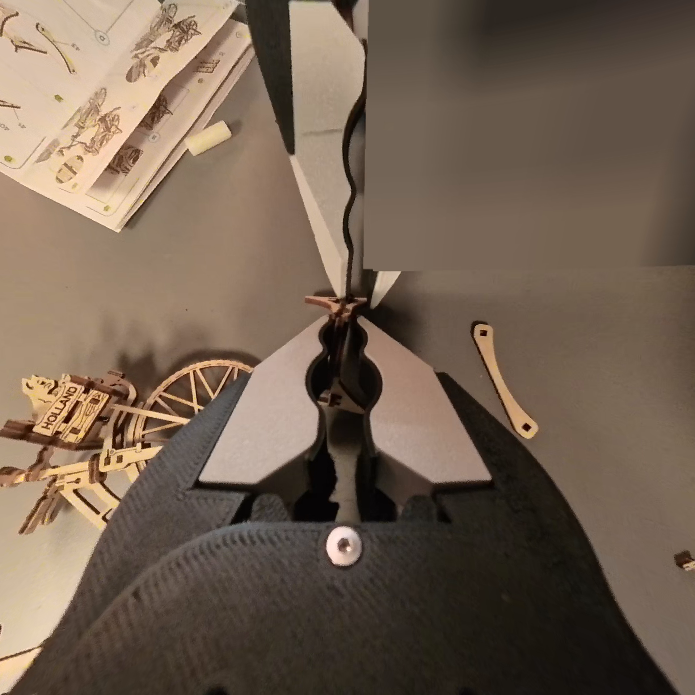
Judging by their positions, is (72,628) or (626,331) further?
(626,331)

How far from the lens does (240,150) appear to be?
18.4cm

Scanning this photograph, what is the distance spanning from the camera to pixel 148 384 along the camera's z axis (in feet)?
0.511

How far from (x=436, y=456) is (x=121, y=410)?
0.136 metres

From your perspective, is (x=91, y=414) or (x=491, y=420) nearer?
(x=491, y=420)

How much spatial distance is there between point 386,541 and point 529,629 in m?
0.022

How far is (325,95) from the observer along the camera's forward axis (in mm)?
100

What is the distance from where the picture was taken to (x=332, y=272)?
134 mm

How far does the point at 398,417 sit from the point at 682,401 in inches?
5.93

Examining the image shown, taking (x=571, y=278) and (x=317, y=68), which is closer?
(x=317, y=68)

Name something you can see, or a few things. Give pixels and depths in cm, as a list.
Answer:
- instruction booklet (94, 94): 19.3 cm
- wooden bicycle model (94, 425): 11.7 cm
- curved wooden strip (498, 381): 13.9 cm
- pale small cylinder (207, 137): 17.8 cm

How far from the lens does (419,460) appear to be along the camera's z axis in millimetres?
69

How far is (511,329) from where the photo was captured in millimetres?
148

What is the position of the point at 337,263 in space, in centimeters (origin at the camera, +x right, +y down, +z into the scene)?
(-0.4, -3.7, 12.8)

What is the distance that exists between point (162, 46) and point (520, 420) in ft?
0.968

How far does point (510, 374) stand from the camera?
143 mm

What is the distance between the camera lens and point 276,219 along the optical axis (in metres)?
0.171

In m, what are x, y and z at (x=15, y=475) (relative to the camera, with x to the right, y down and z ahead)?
(-0.134, 0.051, 0.117)
